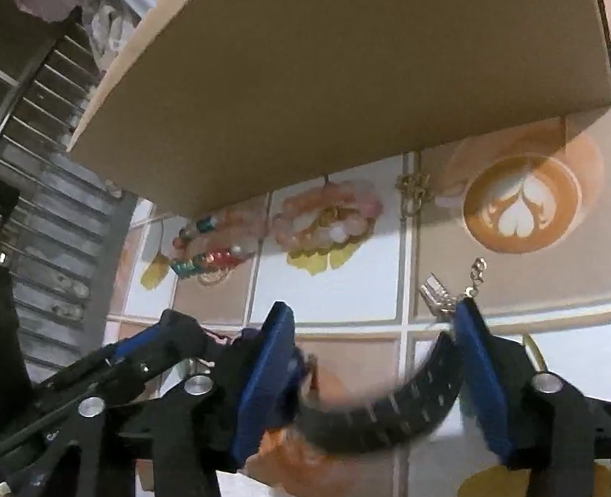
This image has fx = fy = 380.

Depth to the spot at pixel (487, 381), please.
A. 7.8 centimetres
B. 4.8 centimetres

A

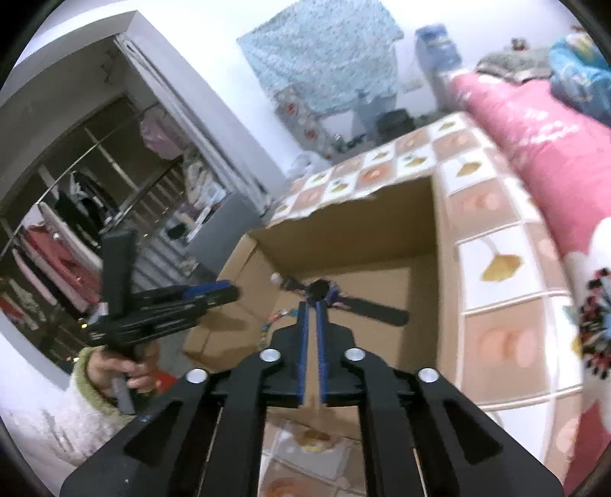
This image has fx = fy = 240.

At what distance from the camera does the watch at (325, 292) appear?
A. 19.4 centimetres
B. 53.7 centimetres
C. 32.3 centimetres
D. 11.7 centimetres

C

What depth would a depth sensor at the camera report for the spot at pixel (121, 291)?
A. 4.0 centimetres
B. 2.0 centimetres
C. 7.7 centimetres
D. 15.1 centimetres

D

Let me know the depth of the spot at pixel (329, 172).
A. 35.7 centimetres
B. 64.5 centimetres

B

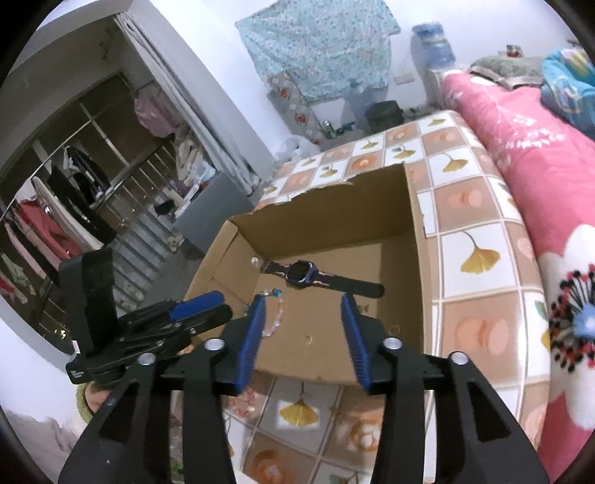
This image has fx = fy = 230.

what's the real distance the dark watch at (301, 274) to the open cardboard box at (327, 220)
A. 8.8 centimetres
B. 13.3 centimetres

A

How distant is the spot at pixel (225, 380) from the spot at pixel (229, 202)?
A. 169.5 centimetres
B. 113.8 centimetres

A

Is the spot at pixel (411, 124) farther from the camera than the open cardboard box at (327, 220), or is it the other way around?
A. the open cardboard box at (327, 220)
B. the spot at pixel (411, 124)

B

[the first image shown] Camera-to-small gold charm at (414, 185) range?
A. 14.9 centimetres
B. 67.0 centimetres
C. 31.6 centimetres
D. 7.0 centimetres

A

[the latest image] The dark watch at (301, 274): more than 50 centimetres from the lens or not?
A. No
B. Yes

A

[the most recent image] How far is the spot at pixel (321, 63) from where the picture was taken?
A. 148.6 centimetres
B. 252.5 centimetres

A

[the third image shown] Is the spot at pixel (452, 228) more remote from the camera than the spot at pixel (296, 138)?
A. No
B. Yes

A

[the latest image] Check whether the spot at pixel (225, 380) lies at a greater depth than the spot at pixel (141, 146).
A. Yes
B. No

B

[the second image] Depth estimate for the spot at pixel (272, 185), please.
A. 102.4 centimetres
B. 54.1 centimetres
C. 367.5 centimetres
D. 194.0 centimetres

D

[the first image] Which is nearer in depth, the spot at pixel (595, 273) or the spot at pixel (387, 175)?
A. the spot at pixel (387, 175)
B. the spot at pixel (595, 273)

B

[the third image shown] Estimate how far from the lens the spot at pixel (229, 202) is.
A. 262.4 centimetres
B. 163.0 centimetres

B

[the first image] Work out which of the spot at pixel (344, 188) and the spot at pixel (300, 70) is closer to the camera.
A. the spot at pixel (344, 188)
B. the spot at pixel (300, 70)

B

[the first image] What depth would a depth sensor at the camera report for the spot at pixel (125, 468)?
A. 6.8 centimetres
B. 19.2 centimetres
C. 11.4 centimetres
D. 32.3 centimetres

A

